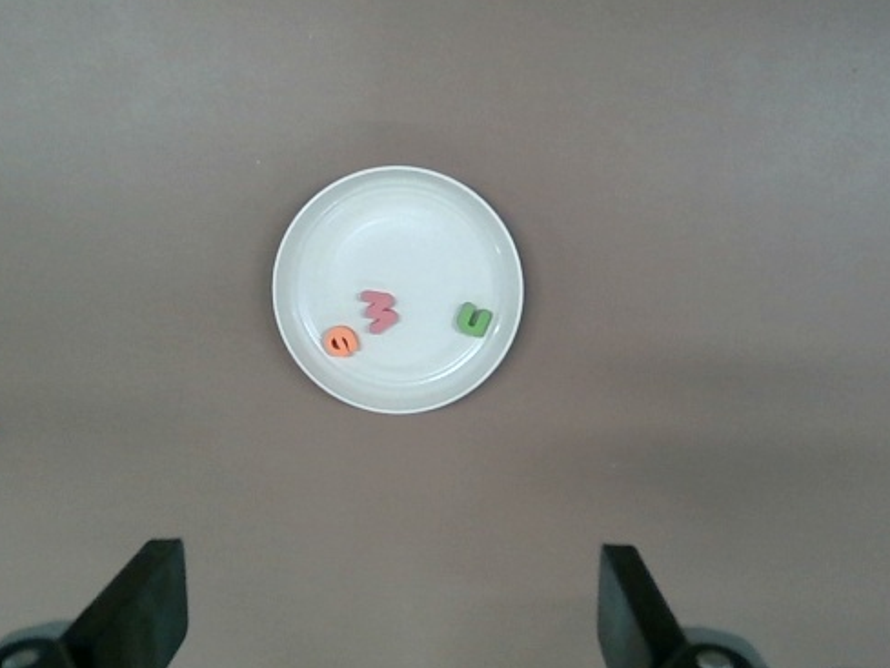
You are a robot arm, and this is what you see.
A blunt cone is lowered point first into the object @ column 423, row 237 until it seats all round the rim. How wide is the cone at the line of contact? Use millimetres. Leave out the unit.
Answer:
187
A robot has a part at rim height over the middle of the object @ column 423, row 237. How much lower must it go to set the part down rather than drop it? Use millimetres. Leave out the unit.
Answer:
17
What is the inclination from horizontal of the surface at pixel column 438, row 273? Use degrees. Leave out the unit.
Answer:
2
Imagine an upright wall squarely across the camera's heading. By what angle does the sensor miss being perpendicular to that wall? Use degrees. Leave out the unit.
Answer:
12
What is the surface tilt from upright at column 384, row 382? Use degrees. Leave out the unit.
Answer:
72
